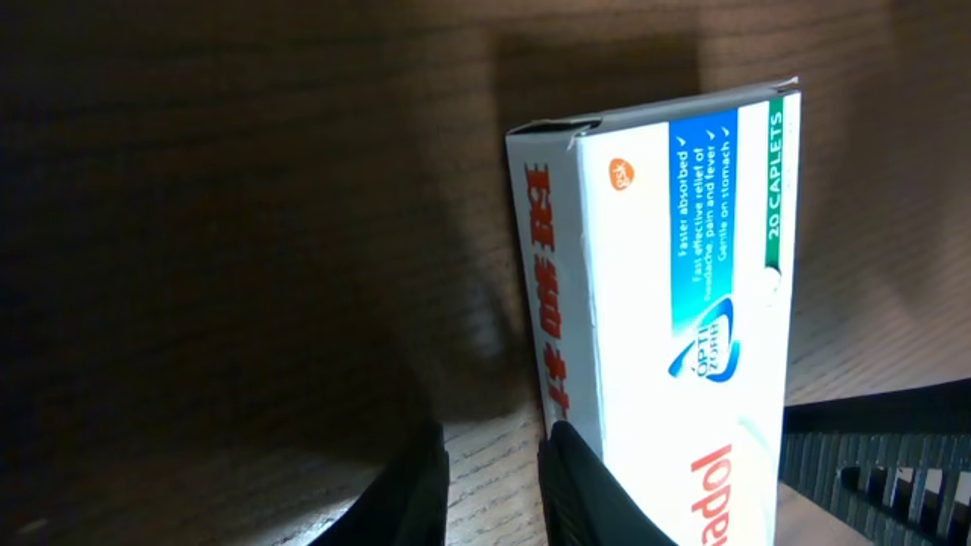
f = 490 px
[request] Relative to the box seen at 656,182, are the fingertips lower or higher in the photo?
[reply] lower
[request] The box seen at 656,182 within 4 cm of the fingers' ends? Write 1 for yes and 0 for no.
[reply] 0
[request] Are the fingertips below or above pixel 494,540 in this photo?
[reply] above
